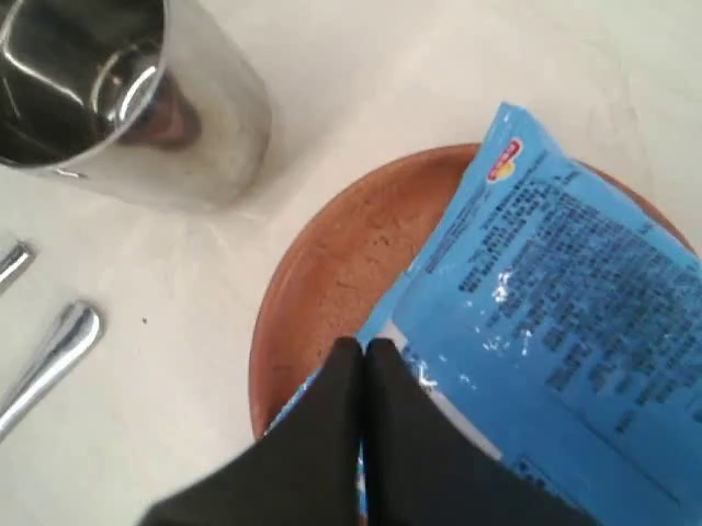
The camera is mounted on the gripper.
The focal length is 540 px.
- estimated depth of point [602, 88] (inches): 7.2
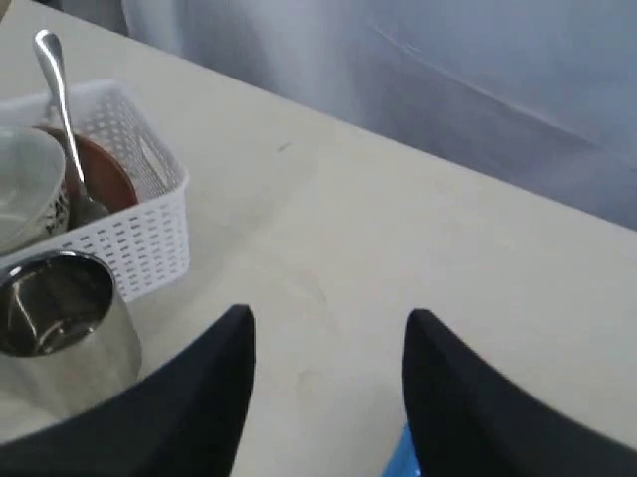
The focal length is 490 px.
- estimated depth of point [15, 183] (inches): 12.6
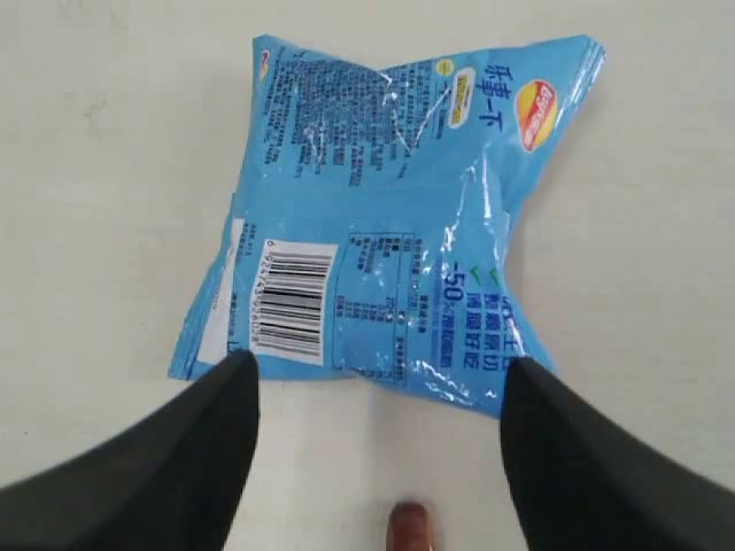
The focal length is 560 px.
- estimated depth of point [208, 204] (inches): 8.7
